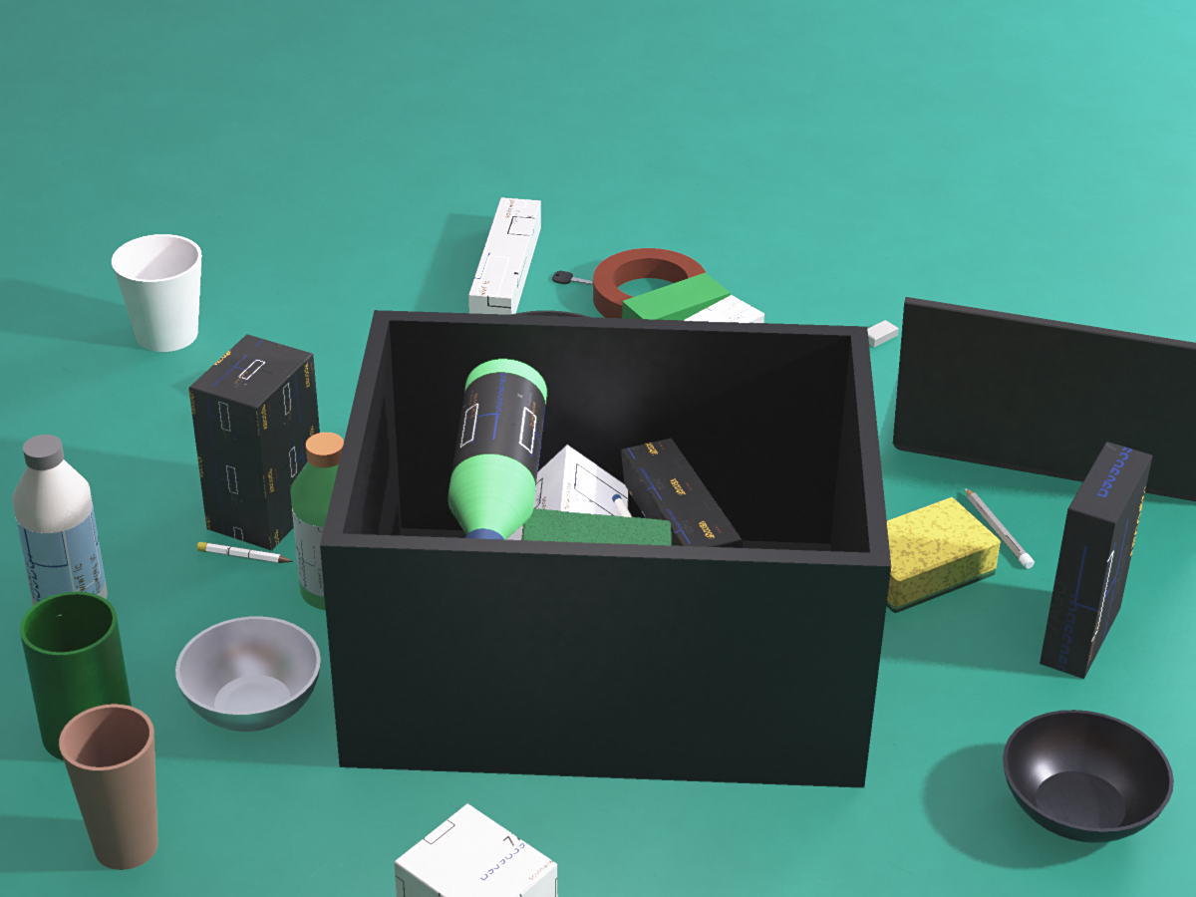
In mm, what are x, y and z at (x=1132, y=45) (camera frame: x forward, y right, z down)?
(2629, 655, -494)

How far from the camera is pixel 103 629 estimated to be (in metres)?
1.642

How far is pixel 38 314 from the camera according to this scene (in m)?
2.132

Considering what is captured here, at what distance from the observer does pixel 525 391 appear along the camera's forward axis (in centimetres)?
166.0

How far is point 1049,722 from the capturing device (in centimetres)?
163.7

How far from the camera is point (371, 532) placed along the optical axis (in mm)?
1671

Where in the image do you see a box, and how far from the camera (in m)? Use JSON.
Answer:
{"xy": [253, 438], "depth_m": 1.773}

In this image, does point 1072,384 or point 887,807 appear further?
point 1072,384

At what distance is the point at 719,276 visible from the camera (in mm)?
2200

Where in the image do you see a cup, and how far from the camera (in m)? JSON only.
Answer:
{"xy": [118, 788], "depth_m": 1.497}

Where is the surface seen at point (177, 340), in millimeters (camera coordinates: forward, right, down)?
(2077, -406, -105)

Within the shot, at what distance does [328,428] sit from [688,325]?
0.417 m

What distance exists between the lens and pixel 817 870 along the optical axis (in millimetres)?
1562

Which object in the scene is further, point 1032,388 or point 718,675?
point 1032,388

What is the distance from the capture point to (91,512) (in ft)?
5.692

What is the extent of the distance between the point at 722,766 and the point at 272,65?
1267 mm

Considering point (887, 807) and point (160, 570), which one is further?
point (160, 570)

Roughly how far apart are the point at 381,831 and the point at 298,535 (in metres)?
0.280

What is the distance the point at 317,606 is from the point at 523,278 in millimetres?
520
